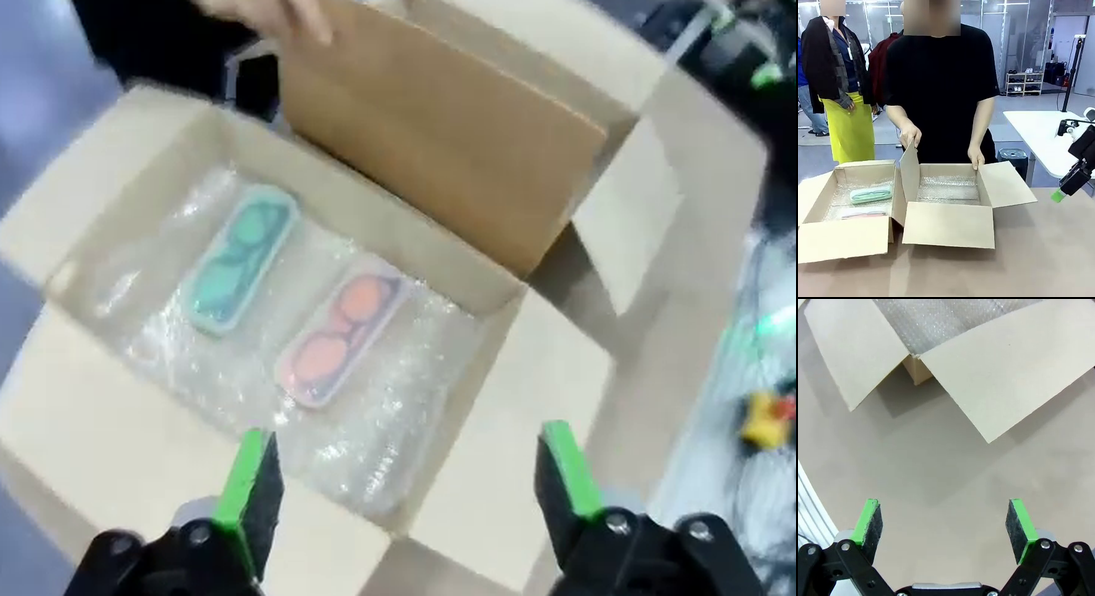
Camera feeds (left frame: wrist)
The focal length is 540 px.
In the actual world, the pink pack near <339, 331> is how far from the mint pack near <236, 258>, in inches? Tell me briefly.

Somewhere around 4.9 in.

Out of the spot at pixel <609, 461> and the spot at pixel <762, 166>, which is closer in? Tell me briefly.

The nearer one is the spot at pixel <609, 461>.

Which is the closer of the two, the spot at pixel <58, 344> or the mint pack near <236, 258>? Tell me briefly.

The spot at pixel <58, 344> sits closer.

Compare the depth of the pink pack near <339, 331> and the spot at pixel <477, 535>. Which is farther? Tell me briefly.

The pink pack near <339, 331>.

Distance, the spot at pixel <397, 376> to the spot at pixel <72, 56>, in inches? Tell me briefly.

It's about 71.7 in.

